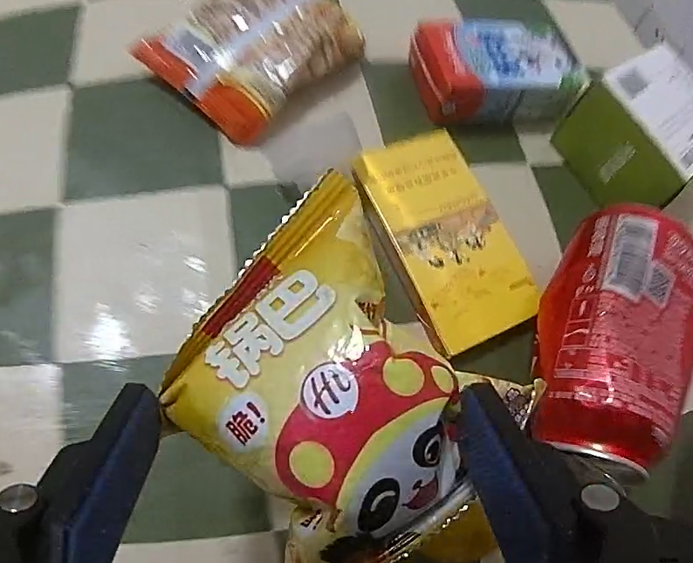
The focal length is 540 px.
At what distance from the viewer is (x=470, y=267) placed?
22.0cm

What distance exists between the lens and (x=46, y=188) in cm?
21.4

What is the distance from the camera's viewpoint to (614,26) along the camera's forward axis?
333 mm

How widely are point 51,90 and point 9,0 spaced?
0.10 m

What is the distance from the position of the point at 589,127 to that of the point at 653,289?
0.10 meters

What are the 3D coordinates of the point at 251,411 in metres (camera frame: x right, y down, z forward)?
(-0.019, 0.027, 0.108)

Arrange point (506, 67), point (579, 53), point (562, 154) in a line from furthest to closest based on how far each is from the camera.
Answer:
point (579, 53) → point (562, 154) → point (506, 67)

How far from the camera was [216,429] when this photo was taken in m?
0.11

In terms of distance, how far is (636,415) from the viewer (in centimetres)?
16.1

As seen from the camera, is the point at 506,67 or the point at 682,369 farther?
the point at 506,67

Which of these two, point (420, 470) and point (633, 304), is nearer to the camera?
point (420, 470)

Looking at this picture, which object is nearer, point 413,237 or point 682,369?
point 682,369

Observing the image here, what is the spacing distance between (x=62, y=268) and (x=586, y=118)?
0.838 ft

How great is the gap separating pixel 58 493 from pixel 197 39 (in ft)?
0.72

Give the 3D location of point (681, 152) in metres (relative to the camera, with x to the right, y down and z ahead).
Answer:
(0.160, -0.058, 0.212)

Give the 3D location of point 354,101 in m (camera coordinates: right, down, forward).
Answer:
(0.005, -0.090, 0.259)

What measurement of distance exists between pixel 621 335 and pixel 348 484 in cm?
12.6

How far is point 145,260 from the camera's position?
0.21 metres

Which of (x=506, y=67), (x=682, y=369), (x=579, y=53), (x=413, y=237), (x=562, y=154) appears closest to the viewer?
(x=682, y=369)

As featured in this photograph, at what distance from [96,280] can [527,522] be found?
18.8 cm

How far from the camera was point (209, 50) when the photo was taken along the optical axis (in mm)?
230

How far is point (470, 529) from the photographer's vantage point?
6.52 inches

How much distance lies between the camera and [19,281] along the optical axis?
19.7cm
